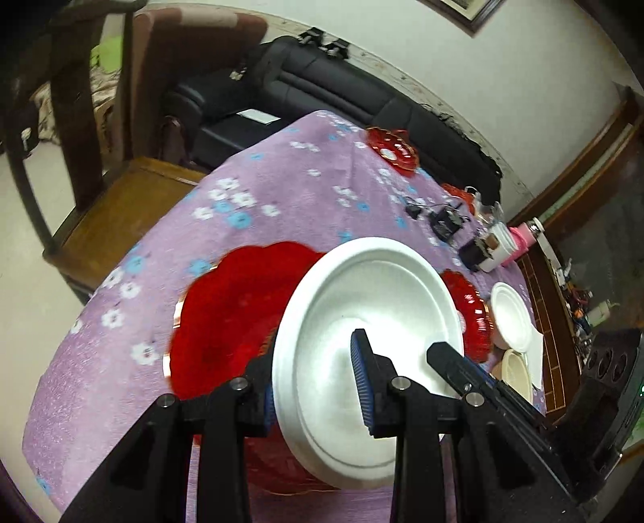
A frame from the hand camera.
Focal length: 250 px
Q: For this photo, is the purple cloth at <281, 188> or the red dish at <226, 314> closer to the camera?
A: red dish
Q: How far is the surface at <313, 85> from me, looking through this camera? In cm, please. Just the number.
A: 111.0
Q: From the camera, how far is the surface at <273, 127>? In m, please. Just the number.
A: 1.093
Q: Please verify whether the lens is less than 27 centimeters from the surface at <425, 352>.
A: yes
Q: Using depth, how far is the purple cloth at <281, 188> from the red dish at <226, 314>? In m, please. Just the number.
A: 0.194
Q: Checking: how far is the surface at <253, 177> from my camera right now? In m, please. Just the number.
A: 0.297
